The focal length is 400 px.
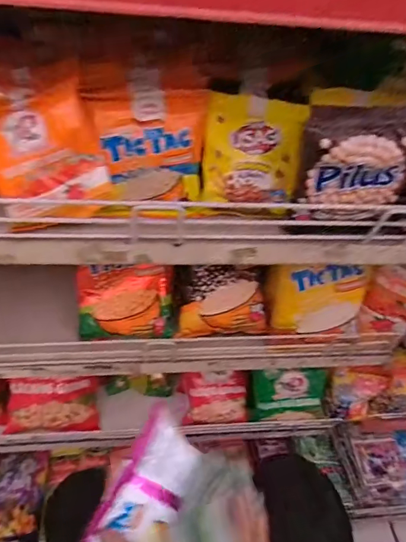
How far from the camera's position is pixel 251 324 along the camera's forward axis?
519 millimetres

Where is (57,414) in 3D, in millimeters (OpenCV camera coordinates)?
(-242, 238, 639)

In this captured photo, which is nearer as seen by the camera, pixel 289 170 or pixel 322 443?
pixel 289 170

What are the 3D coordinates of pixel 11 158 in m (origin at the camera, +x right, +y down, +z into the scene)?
(-0.148, -0.086, 0.309)

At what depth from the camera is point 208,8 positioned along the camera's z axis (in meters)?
0.260

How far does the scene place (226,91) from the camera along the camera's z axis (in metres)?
0.367

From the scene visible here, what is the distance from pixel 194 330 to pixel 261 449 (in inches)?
18.06

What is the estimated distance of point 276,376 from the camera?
64.7cm

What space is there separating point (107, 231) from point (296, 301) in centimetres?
25.1

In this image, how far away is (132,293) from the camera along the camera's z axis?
0.482m

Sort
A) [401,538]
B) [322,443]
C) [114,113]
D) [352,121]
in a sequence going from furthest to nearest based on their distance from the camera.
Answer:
[401,538], [322,443], [114,113], [352,121]

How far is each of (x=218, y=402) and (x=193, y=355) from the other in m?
0.218

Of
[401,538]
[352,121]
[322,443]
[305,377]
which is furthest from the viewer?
[401,538]

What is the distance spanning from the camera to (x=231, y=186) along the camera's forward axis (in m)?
0.360

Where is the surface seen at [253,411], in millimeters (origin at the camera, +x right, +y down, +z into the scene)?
(87, 245, 677)

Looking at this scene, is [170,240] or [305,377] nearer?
[170,240]

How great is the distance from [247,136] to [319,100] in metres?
0.074

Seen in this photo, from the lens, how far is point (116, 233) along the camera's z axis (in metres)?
0.348

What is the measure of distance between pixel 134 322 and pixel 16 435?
0.347m

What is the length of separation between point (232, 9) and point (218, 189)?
136 mm

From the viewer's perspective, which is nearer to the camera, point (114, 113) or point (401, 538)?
point (114, 113)

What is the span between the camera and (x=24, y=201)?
325 millimetres

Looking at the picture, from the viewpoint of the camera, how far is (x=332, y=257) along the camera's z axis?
39.2 centimetres
